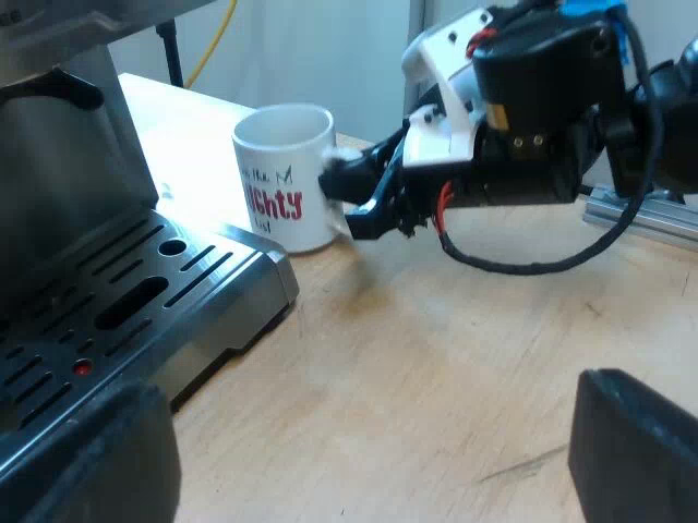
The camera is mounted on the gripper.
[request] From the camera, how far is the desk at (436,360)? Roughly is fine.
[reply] 46 centimetres
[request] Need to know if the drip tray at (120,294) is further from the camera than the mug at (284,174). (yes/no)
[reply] no
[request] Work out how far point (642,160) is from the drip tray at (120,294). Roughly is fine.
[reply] 32 centimetres
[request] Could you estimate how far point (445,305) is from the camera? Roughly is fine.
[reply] 50 centimetres
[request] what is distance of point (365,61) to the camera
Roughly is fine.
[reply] 133 centimetres
